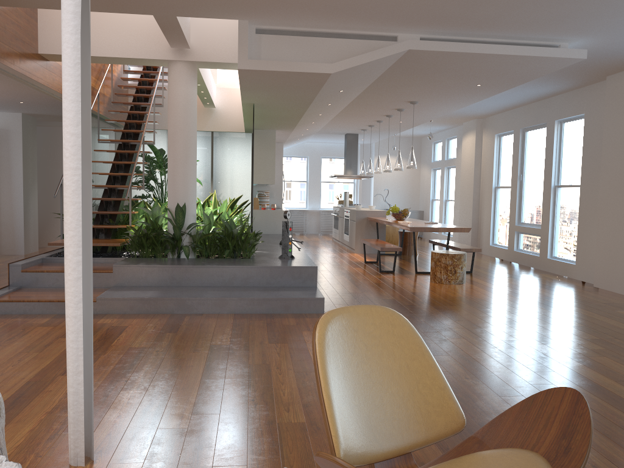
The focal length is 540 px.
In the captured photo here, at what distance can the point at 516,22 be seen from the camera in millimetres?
4849

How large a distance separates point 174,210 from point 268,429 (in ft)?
13.0

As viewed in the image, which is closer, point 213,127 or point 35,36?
point 35,36

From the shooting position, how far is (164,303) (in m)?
4.98

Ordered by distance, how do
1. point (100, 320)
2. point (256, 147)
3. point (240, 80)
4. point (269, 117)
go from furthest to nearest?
point (256, 147) > point (269, 117) > point (240, 80) > point (100, 320)

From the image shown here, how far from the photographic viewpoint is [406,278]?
7.40m

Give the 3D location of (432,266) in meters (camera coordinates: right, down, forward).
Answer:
(1.59, 0.43, 7.16)

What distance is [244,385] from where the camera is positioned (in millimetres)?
3195

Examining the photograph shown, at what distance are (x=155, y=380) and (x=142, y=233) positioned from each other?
128 inches

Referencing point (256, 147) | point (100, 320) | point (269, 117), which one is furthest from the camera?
point (256, 147)

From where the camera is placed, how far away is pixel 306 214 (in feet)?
49.3

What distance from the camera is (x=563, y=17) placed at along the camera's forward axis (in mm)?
4675

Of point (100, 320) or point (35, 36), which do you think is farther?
point (35, 36)

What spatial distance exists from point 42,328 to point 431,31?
4.36m

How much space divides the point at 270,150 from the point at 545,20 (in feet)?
19.1

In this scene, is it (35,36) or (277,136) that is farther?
(277,136)

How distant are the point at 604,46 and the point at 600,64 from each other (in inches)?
32.9

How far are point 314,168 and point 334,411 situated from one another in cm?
1361

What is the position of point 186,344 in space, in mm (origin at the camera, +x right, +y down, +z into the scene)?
(-930, 821, 4012)

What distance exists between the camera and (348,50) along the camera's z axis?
5.21 metres

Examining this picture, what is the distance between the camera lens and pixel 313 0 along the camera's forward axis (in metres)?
4.40

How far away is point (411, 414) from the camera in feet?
6.07

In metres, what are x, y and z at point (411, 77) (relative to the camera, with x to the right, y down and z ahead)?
(1.17, -1.84, 6.34)
